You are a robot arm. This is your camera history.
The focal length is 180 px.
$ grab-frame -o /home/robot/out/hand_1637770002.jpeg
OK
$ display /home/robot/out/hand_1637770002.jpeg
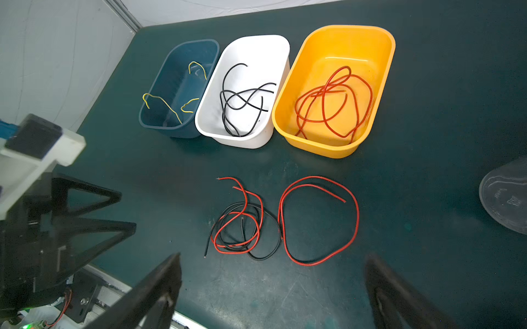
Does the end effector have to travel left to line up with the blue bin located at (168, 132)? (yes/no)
Yes
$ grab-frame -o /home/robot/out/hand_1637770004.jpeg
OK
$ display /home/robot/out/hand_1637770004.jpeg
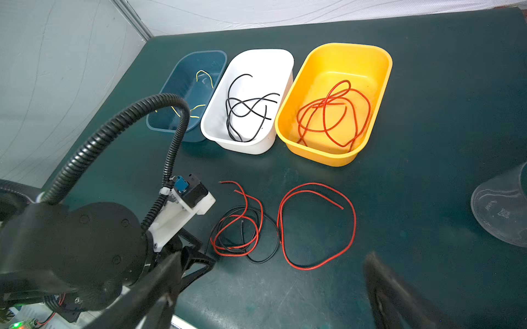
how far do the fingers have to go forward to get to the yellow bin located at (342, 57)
0.394 m
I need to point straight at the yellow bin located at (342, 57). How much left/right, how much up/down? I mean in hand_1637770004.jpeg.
0.156 m right; 0.091 m up
